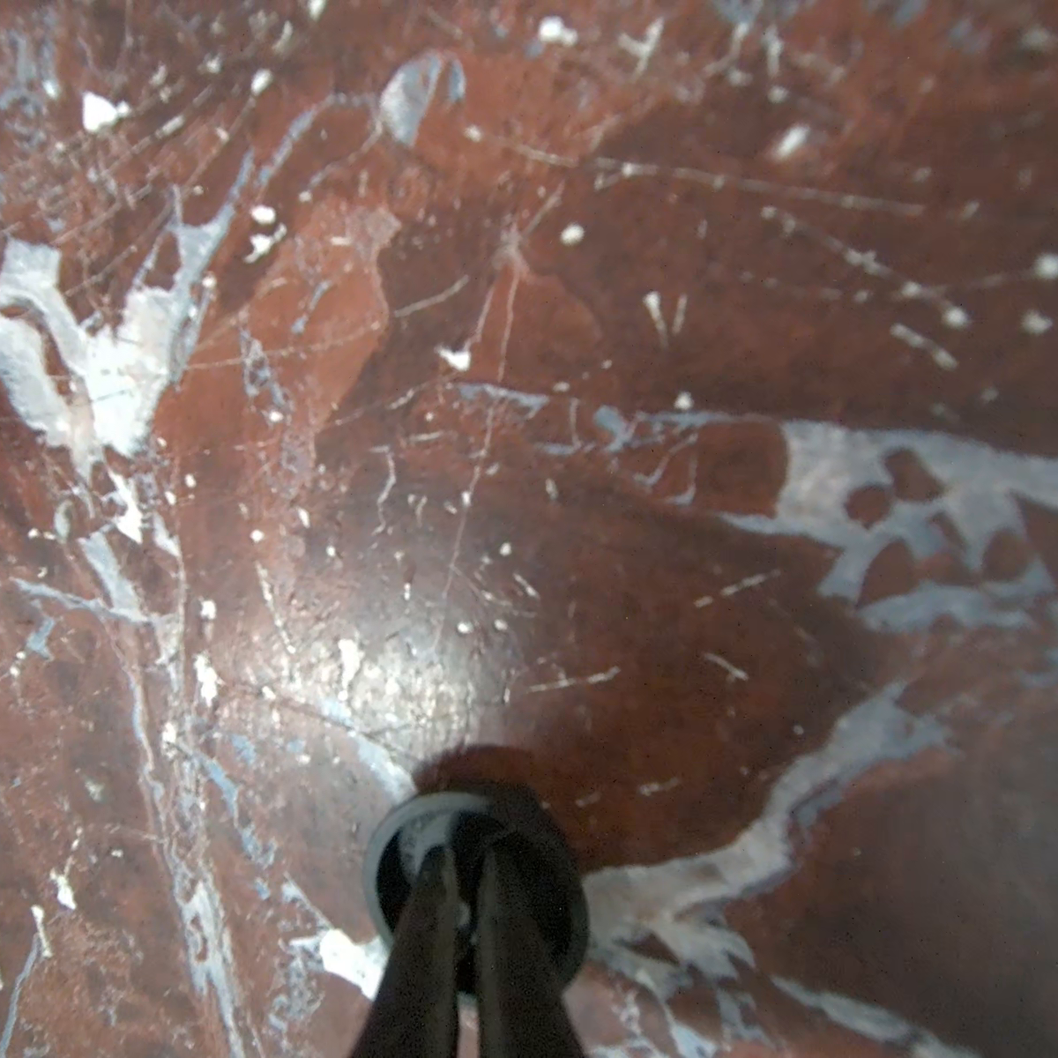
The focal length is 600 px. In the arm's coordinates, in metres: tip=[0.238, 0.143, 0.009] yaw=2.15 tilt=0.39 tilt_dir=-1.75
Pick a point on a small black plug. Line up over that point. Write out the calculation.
Small black plug: pixel (550, 883)
Spot straight below the gripper: (467, 867)
Offset right in the picture ≈ 0.014 m
Offset up in the picture ≈ 0.001 m
Picture right, in the arm's axes = (cos(yaw), sin(yaw)) = (cos(2.15), sin(2.15)) = (-0.547, 0.837)
Picture up, in the arm's axes = (-sin(yaw), cos(yaw)) = (-0.837, -0.547)
Move = offset right × picture right + offset up × picture up = 0.014 × (-0.547, 0.837) + 0.001 × (-0.837, -0.547) = (-0.008, 0.011) m
Goal = tip + move = (0.238, 0.143) + (-0.008, 0.011) = (0.230, 0.154) m
Length of the move = √((-0.008)² + 0.011²) = 0.014 m
Lined up before the move (within 0.02 m)? 0.014 < 0.02, so yes
